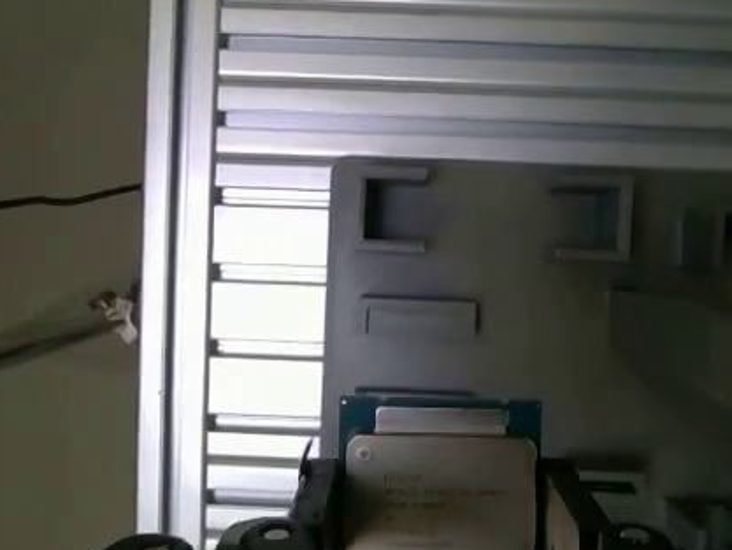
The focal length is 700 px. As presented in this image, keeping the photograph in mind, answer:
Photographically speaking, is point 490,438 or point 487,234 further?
point 487,234

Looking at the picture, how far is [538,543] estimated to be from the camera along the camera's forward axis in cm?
15.5

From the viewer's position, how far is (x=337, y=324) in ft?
1.16

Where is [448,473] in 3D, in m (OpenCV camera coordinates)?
(0.018, 0.044, 0.154)

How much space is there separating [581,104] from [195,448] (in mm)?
269

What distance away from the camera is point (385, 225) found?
352 millimetres

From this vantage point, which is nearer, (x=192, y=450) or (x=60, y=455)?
(x=192, y=450)

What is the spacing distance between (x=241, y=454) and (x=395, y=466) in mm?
231

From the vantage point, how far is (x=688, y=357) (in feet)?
0.79

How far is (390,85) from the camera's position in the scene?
356mm

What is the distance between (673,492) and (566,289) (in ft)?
0.39

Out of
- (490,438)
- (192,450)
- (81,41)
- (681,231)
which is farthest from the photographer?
(81,41)

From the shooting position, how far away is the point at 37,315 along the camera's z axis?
1.21 meters

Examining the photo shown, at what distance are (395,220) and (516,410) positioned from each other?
7.81 inches

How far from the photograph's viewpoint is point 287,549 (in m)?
0.11

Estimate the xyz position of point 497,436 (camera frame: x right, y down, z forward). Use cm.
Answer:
(3.0, 3.6, 15.5)

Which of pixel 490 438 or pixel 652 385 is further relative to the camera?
pixel 652 385

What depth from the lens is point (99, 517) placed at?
1.22m

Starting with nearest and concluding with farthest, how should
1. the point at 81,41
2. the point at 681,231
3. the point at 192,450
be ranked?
the point at 681,231, the point at 192,450, the point at 81,41

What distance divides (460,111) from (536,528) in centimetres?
24.3

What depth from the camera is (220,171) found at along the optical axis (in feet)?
1.19

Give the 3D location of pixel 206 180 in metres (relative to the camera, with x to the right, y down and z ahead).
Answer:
(-0.083, -0.049, 0.361)

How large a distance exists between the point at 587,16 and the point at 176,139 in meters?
0.22
